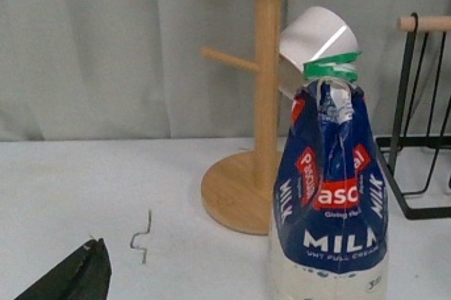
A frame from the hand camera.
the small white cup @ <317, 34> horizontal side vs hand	right
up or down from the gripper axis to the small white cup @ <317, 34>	down
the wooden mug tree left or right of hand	left
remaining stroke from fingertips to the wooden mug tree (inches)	14
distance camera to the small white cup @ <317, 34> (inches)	18
